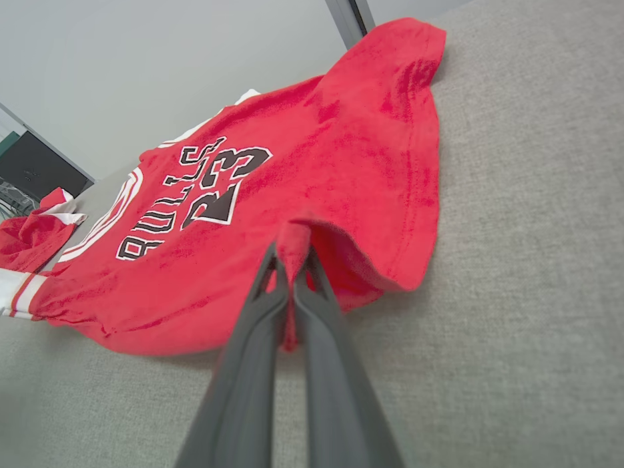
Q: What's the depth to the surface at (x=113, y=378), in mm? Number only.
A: 218
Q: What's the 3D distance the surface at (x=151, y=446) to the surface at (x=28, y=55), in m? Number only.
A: 1.019
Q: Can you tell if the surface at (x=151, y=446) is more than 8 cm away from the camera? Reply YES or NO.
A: YES
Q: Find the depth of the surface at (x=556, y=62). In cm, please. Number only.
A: 19.3
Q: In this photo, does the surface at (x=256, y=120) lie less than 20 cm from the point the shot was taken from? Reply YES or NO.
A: NO
